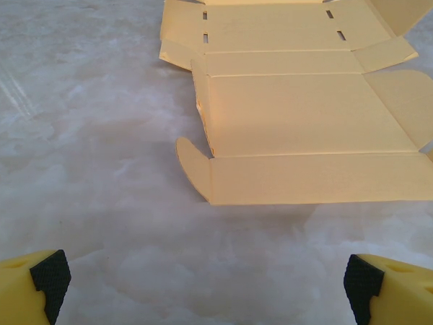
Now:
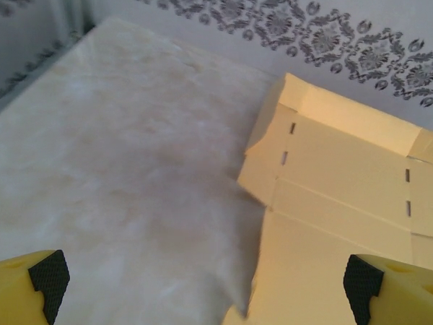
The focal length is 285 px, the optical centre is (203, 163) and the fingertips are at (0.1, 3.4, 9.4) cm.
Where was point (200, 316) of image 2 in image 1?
[163, 178]
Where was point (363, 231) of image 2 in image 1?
[305, 63]
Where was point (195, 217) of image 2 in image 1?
[130, 106]
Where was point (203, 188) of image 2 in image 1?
[132, 84]
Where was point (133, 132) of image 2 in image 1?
[44, 68]
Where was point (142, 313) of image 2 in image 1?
[98, 198]
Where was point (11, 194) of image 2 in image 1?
out of view
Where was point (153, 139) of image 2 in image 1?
[68, 67]
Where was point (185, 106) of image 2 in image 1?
[92, 35]
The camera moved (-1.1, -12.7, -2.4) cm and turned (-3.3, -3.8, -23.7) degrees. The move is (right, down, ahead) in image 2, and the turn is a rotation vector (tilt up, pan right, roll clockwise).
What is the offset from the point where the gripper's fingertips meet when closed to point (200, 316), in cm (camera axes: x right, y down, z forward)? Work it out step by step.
In image 1: (163, 178)
Lens distortion: small
Without the rotation = (163, 178) rotated by (3.3, 3.8, 23.7) degrees = (182, 149)
Shift in y = 149 - 316 = -167 px
Pixels from centre = 149 - 163 = -14 px
Depth = (focal length · move down - pixels from centre · move ahead) / shift = (285 · (-12.7) - (-14) · (-2.4)) / (-167) = (-3619.5 - 33.6) / (-167) = -3653.1 / (-167) = 21.9 cm
Right of the camera ≈ -0.3 cm
Down from the camera ≈ 11.9 cm
Offset = (right, down, depth) - fingertips = (-0.3, 11.9, 21.9) - (0.1, 3.4, 9.4) = (-0.4, 8.5, 12.5) cm
If I closed now, would that point be between the fingertips? no
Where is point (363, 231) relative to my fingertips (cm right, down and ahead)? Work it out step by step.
In image 1: (305, 63)
Lens distortion: small
Without the rotation = (305, 63) rotated by (3.3, 3.8, 23.7) degrees = (365, 98)
Shift in y = 98 - 231 = -133 px
Pixels from centre = 98 - 163 = -65 px
Depth = (focal length · move down - pixels from centre · move ahead) / shift = (285 · (-12.7) - (-65) · (-2.4)) / (-133) = (-3619.5 - 156) / (-133) = -3775.5 / (-133) = 28.4 cm
Right of the camera ≈ 16.1 cm
Down from the camera ≈ 6.9 cm
Offset = (right, down, depth) - fingertips = (16.1, 6.9, 28.4) - (0.1, 3.4, 9.4) = (16.0, 3.5, 19.0) cm
If I closed now, would that point be between the fingertips? no
